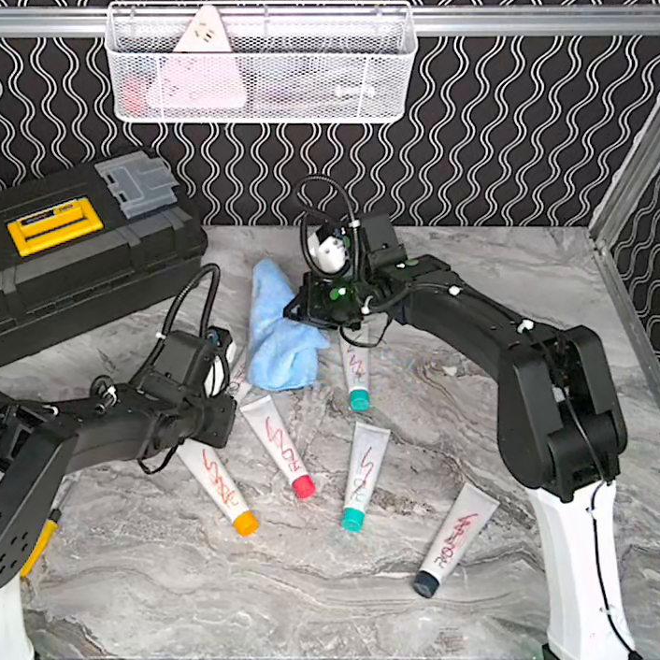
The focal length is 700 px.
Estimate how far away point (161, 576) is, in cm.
85.9
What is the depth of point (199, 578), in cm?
85.8
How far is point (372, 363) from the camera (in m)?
1.05
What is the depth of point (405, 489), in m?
0.93
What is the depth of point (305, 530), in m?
0.90
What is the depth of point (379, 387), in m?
1.03
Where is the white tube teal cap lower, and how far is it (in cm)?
(367, 448), 95.3 cm
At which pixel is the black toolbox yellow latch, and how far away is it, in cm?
(57, 261), 96.3 cm
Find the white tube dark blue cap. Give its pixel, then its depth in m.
(476, 507), 0.912 m
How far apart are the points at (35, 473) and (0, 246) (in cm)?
53.6
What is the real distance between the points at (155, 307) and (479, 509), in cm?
55.9
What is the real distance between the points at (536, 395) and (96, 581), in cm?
56.8
